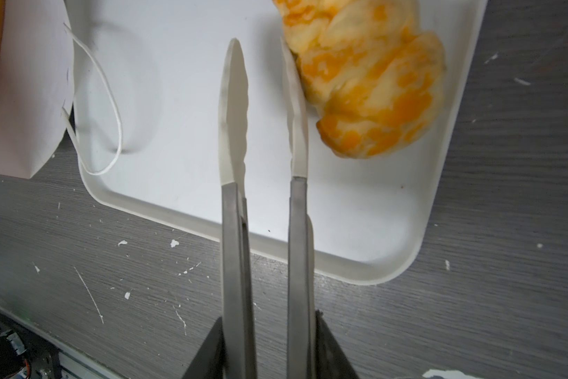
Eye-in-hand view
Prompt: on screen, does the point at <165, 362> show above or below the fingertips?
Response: below

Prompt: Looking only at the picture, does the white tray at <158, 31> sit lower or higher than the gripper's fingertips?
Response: higher

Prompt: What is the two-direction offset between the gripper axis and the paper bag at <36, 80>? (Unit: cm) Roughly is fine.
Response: 25 to the left and 8 up

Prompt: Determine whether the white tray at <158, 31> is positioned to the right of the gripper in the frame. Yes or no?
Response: no

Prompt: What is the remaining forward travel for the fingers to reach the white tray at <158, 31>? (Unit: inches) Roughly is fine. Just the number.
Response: 6

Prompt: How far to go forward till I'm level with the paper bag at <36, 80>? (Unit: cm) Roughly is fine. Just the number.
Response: 22

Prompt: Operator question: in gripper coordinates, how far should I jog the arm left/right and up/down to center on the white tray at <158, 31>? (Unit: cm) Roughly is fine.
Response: 9 to the left and 11 up

